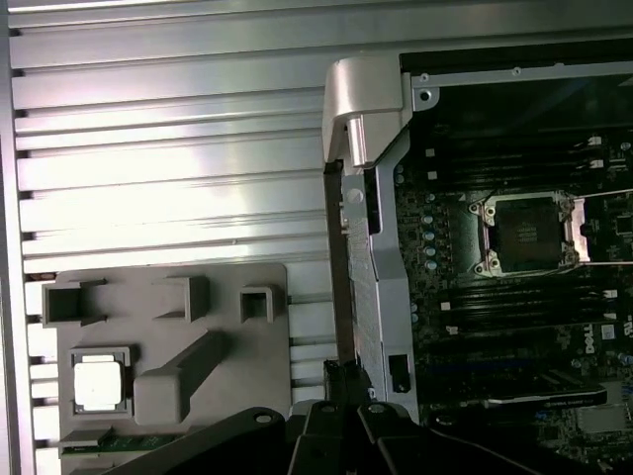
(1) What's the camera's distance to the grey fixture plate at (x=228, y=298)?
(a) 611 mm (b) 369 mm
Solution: b
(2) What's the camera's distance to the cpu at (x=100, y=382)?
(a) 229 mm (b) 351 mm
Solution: b
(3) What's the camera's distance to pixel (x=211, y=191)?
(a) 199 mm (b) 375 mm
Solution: b
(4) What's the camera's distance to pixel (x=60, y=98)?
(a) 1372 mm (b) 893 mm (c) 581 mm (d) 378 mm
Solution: d
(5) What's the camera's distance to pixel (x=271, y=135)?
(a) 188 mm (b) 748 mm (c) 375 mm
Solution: c
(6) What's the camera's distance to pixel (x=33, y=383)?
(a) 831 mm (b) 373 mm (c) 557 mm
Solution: b
